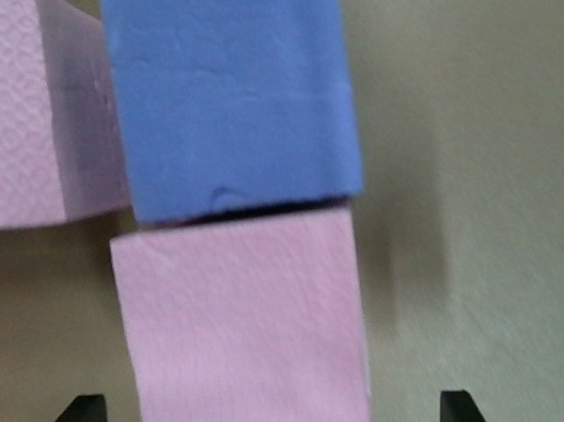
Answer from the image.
Of the pink block at (244,331) and point (98,170), the lower depth value goes to the pink block at (244,331).
Of point (405,274) and point (95,421), the lower depth value goes to point (95,421).
Of point (222,34) and point (439,380), the lower depth value goes to point (222,34).
Of point (394,112) and point (53,25), the lower depth value goes to point (53,25).
Measured in 3D, the distance from the pink block at (244,331) to point (405,274) is 76 millimeters.
Point (439,380) lies at a distance from point (53,25) of about 165 millimeters.
